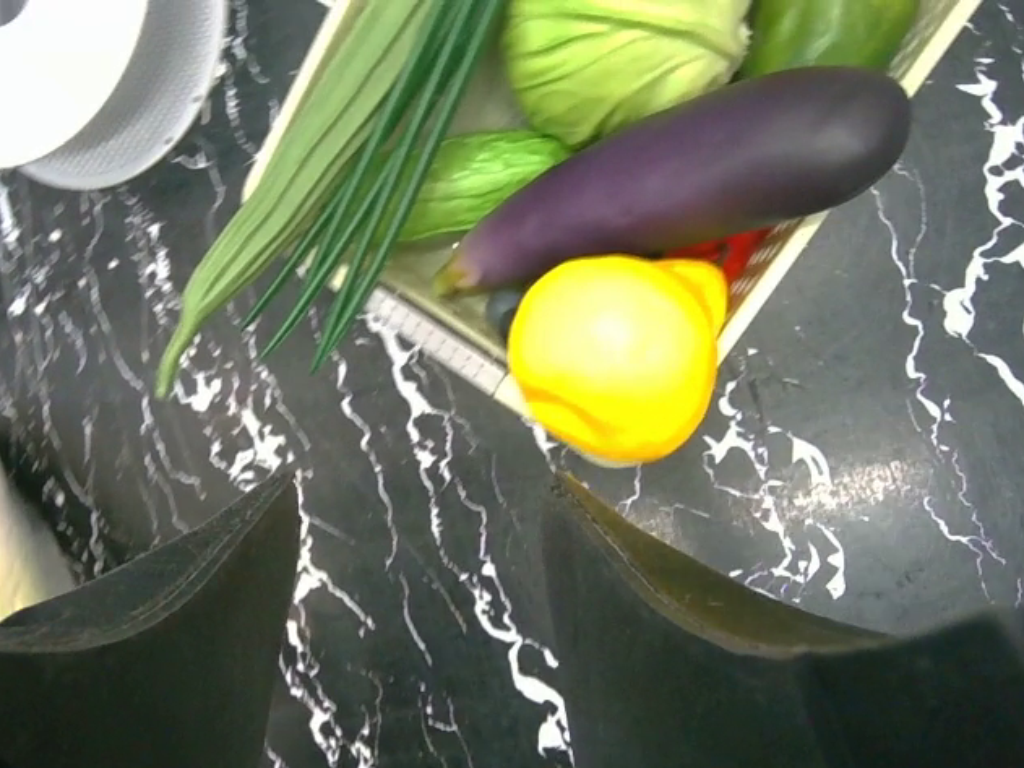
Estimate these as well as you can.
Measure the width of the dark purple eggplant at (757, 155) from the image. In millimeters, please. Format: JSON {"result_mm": 47}
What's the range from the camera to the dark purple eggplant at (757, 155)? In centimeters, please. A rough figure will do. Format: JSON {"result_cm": 22}
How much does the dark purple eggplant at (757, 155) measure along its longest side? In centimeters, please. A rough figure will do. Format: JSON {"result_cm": 16}
